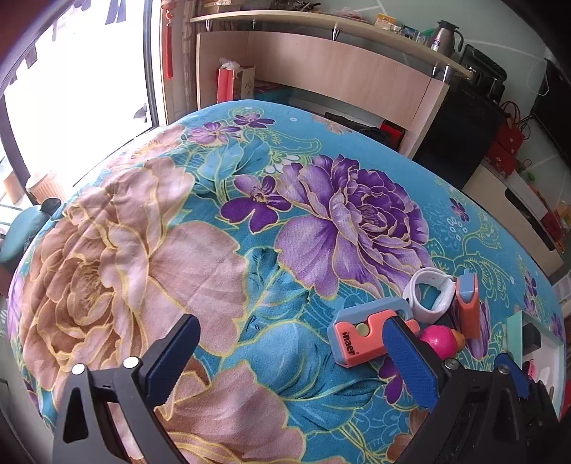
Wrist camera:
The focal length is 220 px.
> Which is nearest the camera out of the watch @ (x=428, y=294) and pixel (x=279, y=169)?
watch @ (x=428, y=294)
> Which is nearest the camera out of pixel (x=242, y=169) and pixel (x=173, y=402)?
pixel (x=173, y=402)
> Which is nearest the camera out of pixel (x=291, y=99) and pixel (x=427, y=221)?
pixel (x=427, y=221)
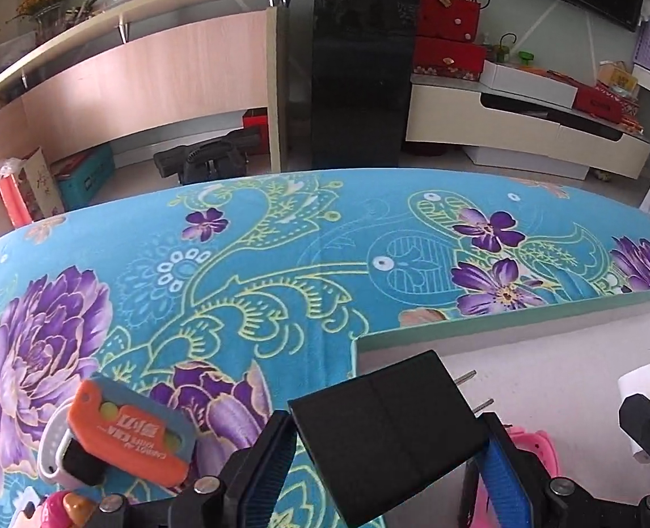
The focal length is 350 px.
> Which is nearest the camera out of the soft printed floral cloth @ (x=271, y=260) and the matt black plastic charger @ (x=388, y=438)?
matt black plastic charger
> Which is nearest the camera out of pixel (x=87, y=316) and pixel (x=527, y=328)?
pixel (x=527, y=328)
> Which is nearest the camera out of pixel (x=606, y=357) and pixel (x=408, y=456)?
pixel (x=408, y=456)
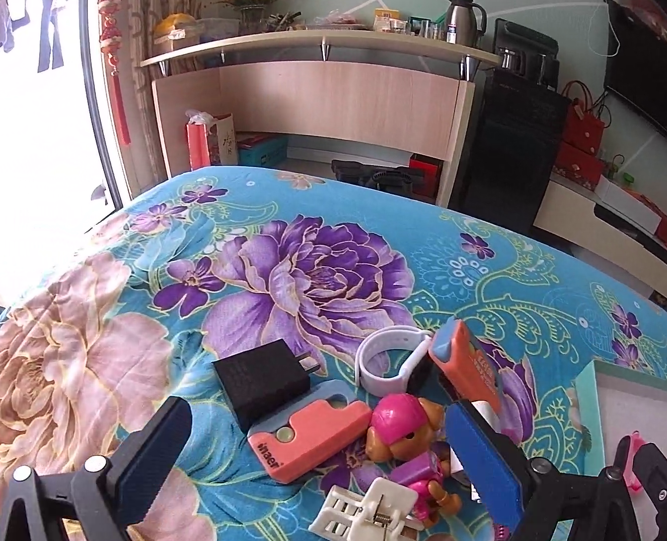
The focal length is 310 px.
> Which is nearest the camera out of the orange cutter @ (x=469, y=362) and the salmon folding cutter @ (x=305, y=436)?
salmon folding cutter
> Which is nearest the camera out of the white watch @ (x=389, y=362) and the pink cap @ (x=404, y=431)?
pink cap
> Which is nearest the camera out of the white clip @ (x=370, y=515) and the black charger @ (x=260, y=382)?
white clip
